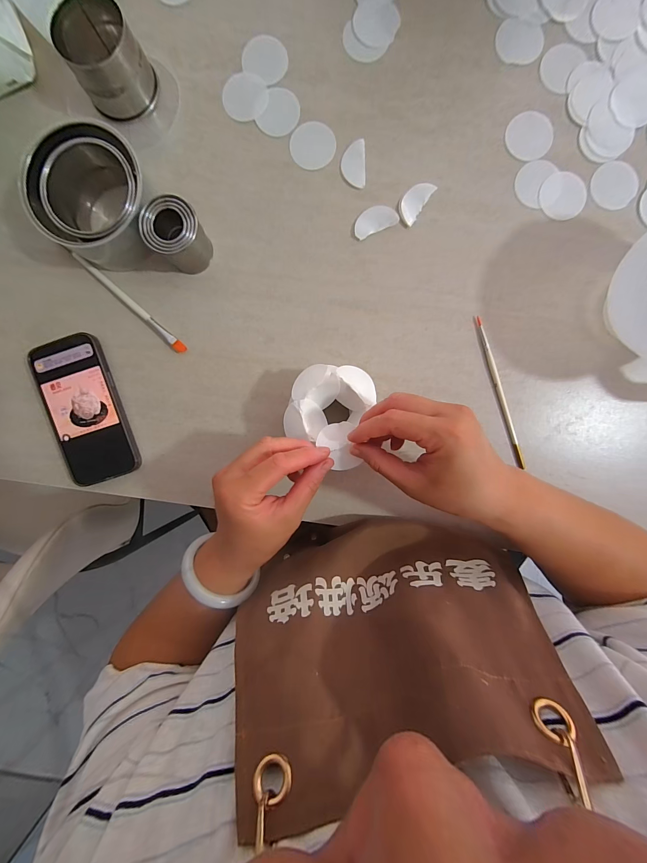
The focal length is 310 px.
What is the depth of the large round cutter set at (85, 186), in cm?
31.4
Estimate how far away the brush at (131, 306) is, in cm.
34.6
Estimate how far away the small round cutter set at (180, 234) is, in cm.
31.9
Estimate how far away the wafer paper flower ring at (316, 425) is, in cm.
29.8
